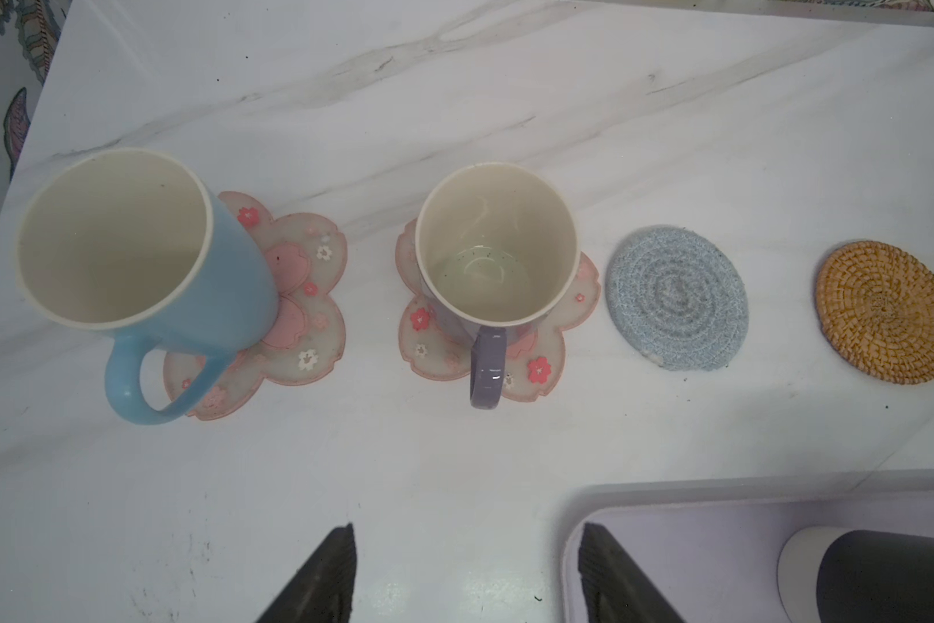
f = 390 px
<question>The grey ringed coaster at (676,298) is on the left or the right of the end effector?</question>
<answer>The grey ringed coaster at (676,298)? right.</answer>
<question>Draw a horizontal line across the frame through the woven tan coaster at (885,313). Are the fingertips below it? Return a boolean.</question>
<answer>True.</answer>
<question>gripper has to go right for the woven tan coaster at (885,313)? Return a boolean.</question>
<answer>true</answer>
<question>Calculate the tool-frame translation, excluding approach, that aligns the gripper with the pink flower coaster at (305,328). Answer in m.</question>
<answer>Aligning the claw with the pink flower coaster at (305,328) in the tool frame takes 0.116 metres to the left and 0.034 metres down.</answer>
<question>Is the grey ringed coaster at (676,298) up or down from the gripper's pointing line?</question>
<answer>To aim directly at the grey ringed coaster at (676,298), the end effector must shift, in its own frame, down.</answer>
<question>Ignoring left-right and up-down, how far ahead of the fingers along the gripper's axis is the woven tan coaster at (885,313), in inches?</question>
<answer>8.2 inches in the pointing direction.</answer>
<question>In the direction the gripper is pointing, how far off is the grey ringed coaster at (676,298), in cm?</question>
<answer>20.6 centimetres along the approach axis.</answer>
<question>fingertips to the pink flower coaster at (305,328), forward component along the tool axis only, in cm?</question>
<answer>I'd say 18.1 centimetres.</answer>
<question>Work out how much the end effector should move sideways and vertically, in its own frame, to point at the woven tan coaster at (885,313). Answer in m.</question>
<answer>The sideways and vertical offset from the gripper's axis to the woven tan coaster at (885,313) is 0.319 metres to the right and 0.036 metres down.</answer>
